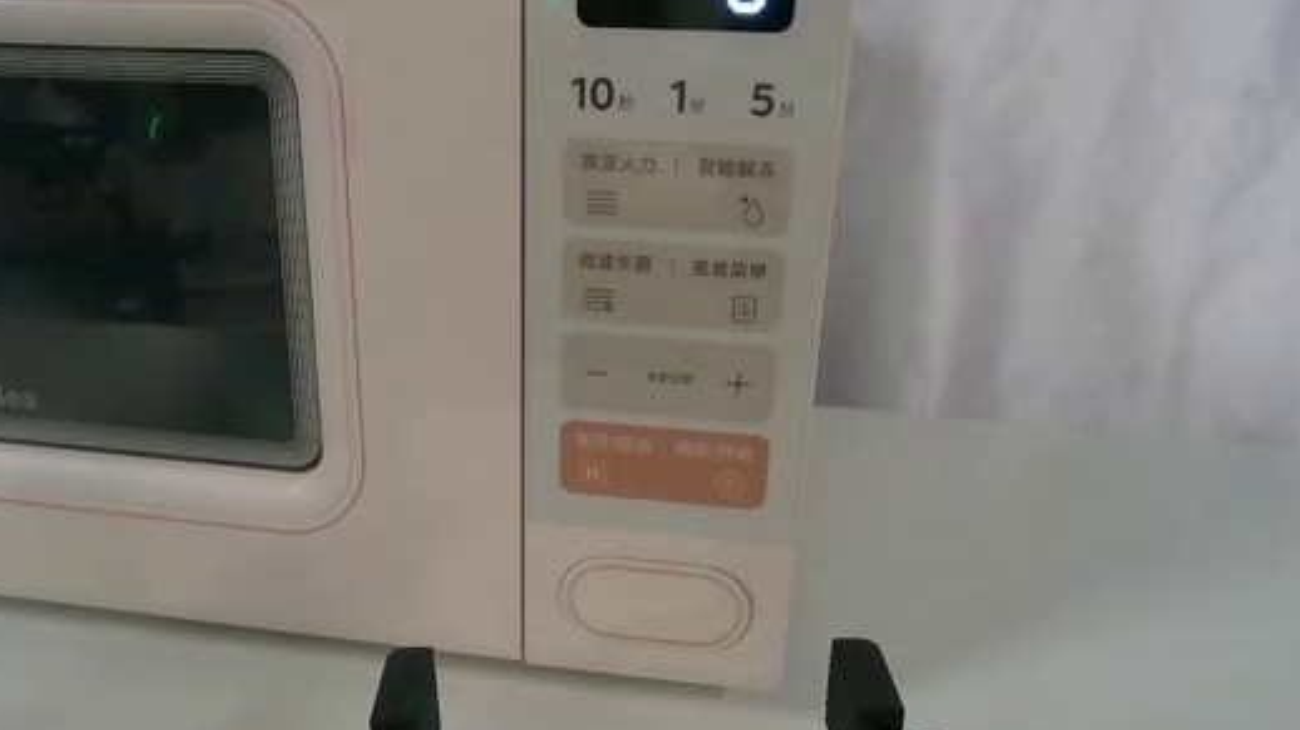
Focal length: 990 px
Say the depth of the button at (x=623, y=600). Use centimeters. 29.6 centimeters
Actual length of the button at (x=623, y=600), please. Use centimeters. 5.7 centimeters
